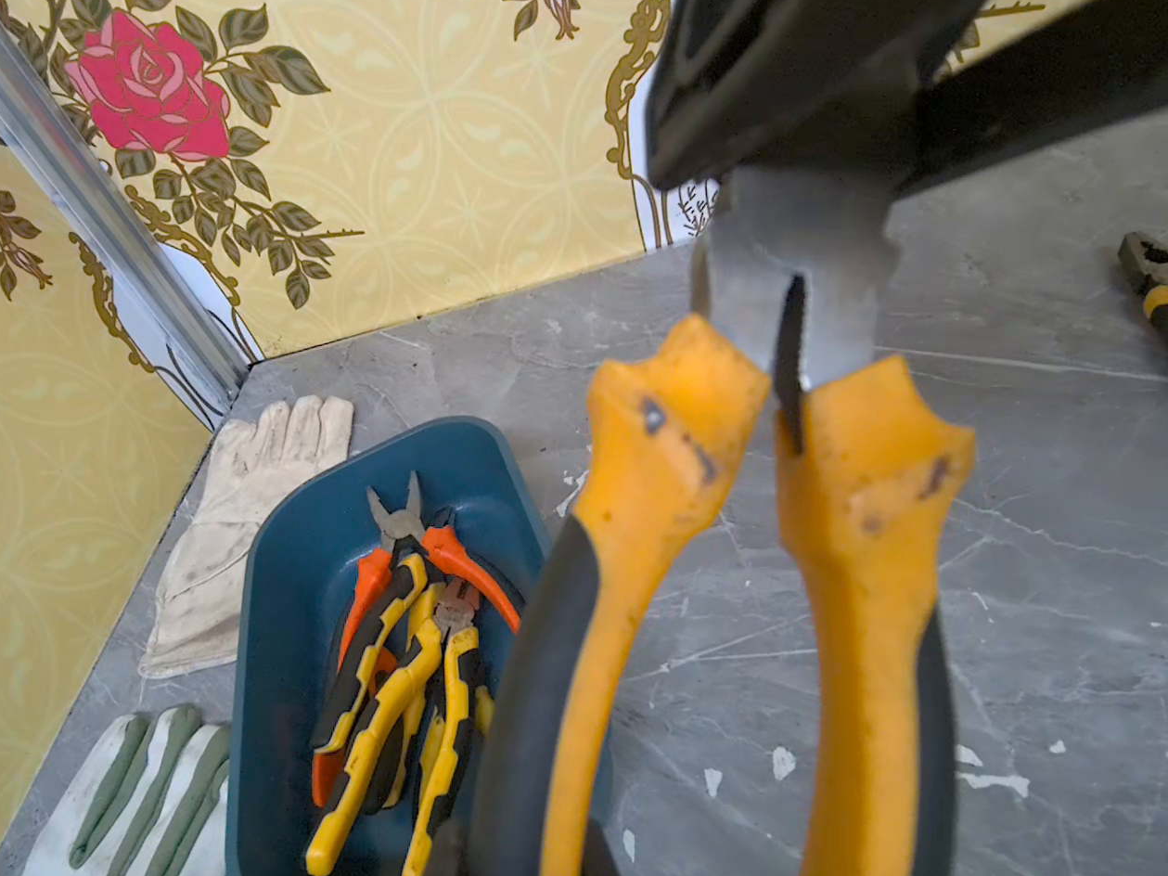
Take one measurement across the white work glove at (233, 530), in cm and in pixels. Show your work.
True size ≈ 25.3 cm
Edges: (151, 678), (310, 395)
Size in the image = √((310 − 151)² + (678 − 395)²) = 325 px
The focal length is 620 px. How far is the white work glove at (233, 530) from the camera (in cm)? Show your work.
Depth = focal length × true size / size in the image = 620 × 25.3 / 325 = 48.3 cm
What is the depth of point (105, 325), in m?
0.557
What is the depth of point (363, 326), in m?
0.668
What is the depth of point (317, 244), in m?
0.607
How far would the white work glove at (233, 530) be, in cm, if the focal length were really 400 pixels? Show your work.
Depth = focal length × true size / size in the image = 400 × 25.3 / 325 = 31.1 cm
